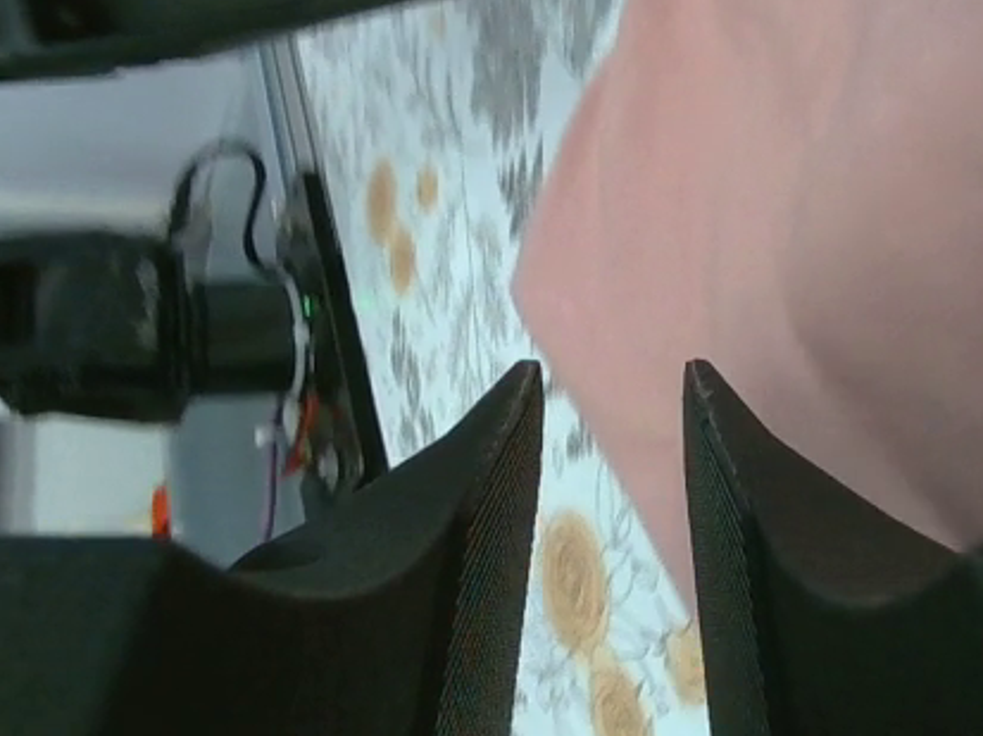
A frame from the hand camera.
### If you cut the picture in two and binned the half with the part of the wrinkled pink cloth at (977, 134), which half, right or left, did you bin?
right

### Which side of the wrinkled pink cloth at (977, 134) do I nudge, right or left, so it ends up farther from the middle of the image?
left

